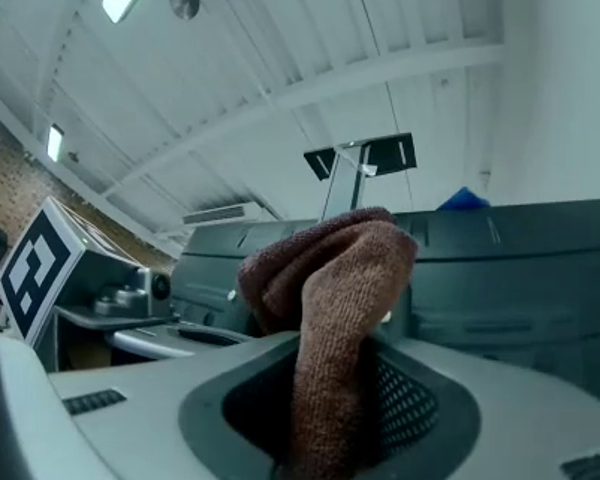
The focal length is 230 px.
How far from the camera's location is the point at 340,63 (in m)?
1.150

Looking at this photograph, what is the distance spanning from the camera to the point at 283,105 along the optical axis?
4.554ft

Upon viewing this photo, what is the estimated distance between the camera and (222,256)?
61.6 centimetres

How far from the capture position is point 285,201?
267.7 centimetres

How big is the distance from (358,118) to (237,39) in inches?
40.09

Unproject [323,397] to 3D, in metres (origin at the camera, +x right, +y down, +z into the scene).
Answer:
(0.007, 0.062, 0.080)

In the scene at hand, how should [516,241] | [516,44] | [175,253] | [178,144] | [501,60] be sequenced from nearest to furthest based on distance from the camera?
[516,241] → [516,44] → [501,60] → [178,144] → [175,253]

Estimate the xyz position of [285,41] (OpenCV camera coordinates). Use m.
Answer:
(-0.142, -1.229, 1.105)

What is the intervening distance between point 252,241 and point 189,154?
225.1 cm

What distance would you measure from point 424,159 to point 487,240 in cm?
162.8

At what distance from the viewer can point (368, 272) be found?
0.095 metres

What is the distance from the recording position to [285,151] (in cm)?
196.9

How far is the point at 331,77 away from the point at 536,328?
1508 millimetres

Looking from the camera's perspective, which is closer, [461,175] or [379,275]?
[379,275]

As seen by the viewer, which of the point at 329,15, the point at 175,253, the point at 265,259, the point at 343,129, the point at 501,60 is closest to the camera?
the point at 265,259

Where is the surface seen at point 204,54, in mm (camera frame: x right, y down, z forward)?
(-747, -1297, 1281)

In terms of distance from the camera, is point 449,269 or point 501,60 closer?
point 449,269

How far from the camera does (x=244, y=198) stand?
2827 millimetres

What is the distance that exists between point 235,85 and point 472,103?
1.728m

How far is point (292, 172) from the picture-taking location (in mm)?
2195

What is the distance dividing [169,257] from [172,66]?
429.5 cm

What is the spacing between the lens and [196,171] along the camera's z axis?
2.565 metres

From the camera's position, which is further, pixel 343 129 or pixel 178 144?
pixel 178 144
